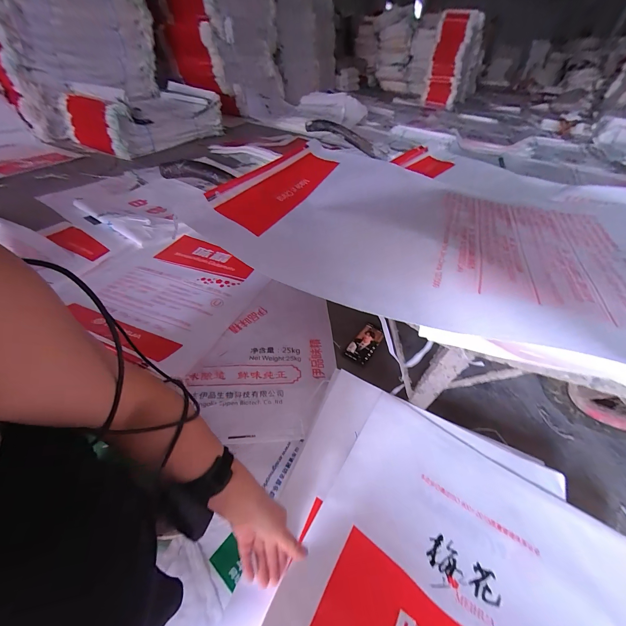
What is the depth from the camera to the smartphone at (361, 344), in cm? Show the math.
Edges: (376, 327), (353, 360)
Actual span across the line of sight ≈ 12.4 cm
Span in pixels = √((376 - 353)² + (360 - 327)²) = 40 px
Focal length ≈ 280 px
Depth = focal length × actual span / span in pixels = 280 × 12.4 / 40 = 86.8 cm
